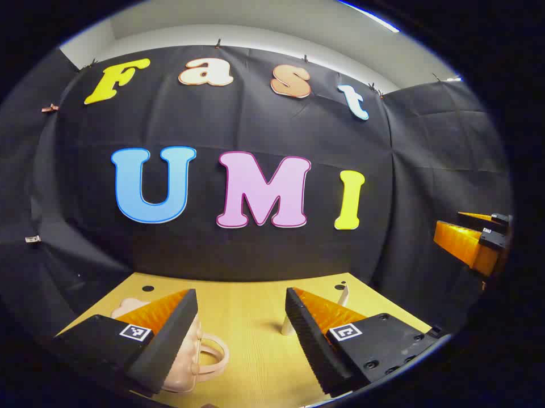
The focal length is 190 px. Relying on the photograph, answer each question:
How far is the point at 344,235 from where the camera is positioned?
2.549 ft

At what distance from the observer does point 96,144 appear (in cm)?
45.2

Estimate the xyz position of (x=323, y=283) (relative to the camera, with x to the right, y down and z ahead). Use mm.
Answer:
(254, 415, 768)

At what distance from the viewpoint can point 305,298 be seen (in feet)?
0.404

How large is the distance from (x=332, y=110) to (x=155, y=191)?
0.842 m

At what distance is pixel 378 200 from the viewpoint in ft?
2.608

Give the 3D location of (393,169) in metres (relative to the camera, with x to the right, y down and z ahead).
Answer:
(0.657, -0.211, 0.811)

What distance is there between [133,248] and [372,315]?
996 millimetres

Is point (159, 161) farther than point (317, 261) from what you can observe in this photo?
No

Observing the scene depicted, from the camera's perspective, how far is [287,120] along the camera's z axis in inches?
26.10

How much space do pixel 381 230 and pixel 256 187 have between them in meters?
0.688

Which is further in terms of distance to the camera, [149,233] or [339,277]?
[339,277]

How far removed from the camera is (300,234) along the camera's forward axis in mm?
720

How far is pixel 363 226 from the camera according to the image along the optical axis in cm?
79.4

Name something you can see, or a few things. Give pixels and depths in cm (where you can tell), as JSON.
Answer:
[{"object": "small pink suitcase", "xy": [196, 362]}, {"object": "slim white tube", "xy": [286, 324]}, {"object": "table", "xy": [242, 317], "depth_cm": 50.0}]

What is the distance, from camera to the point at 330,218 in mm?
738

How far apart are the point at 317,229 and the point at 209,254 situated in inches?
17.52
